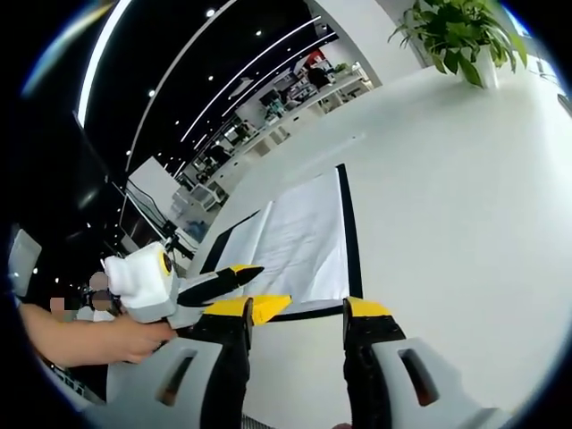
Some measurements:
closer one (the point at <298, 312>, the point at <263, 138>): The point at <298, 312>
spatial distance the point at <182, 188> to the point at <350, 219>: 409 centimeters
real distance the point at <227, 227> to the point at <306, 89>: 472 centimeters
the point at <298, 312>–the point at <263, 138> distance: 258 centimeters
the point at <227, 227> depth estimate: 64 centimeters
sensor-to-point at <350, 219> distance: 27 centimeters
